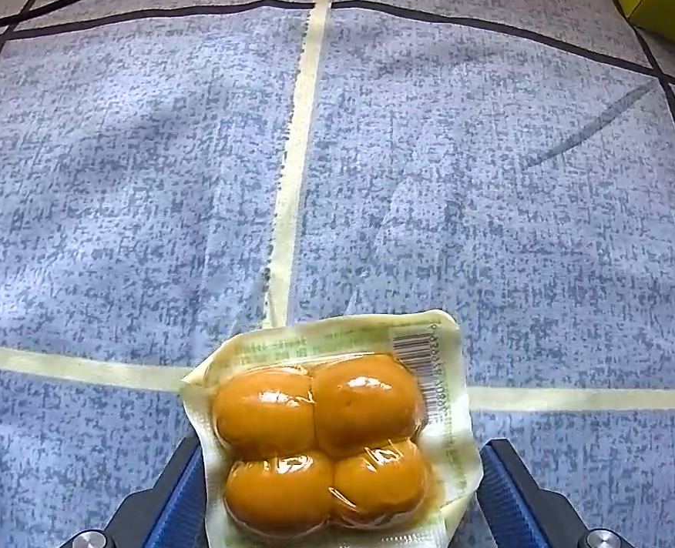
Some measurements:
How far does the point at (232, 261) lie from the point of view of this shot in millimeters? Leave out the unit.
139
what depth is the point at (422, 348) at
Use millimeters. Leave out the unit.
118
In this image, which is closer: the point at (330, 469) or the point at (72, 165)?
point at (330, 469)
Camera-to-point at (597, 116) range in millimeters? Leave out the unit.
171
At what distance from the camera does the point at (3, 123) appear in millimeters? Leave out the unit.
158
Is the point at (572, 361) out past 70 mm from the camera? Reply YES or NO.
YES
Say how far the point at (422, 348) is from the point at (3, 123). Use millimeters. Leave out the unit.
188
